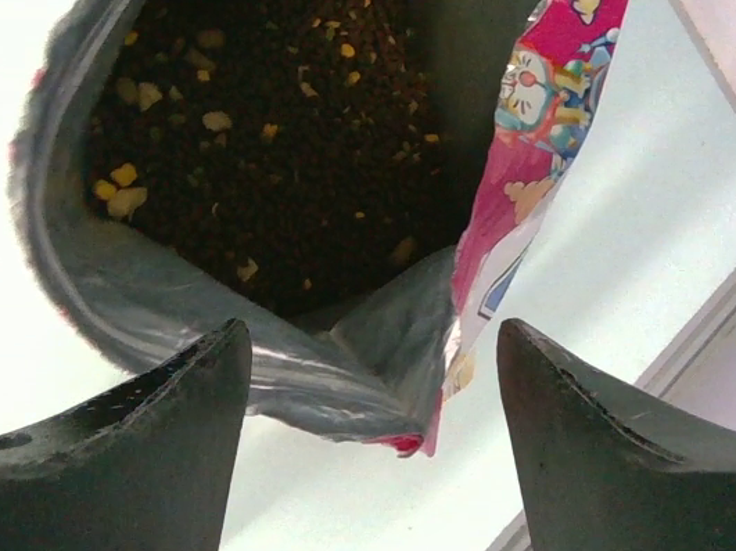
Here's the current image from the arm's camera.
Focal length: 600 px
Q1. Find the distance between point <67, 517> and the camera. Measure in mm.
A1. 64 mm

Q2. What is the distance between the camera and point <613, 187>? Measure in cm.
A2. 54.5 cm

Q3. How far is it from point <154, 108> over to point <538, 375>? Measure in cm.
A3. 29.3 cm

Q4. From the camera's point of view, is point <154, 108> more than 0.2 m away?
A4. yes

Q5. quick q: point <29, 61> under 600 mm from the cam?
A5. yes

